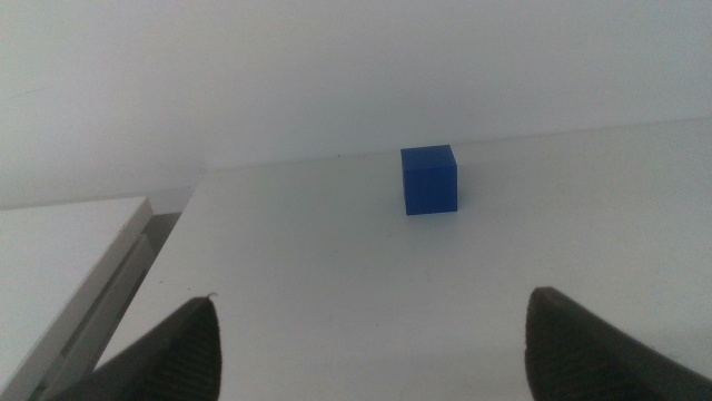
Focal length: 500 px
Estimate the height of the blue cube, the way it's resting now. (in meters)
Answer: 0.055
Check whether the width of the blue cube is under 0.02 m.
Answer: nope
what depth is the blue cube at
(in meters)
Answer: 0.485
